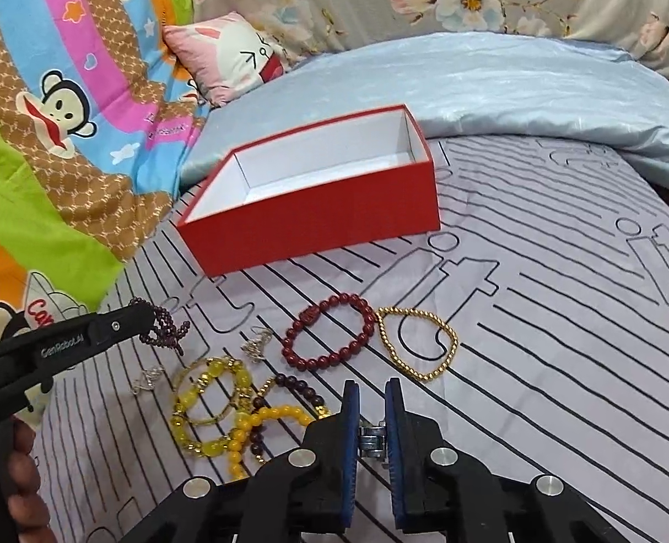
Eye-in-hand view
The blue quilt located at 536,102 appears at a camera distance of 16 inches.
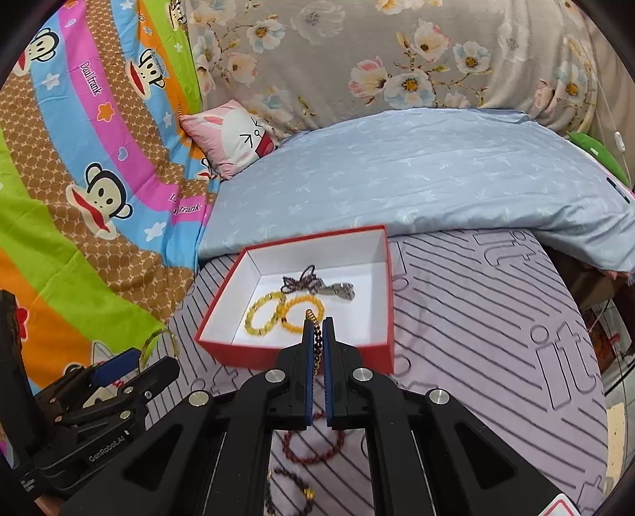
The pale blue quilt located at 397,178 appears at a camera distance of 19 inches.
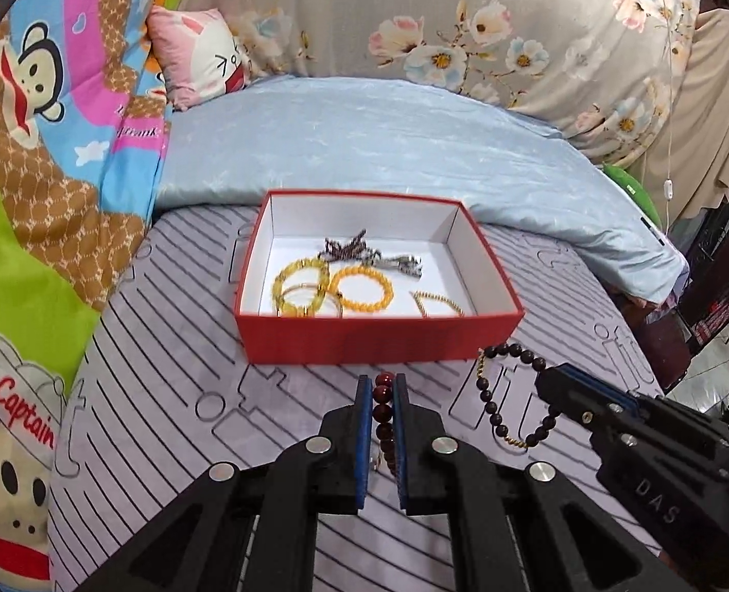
The open red box located at 381,338 appears at a camera distance of 9 inches.
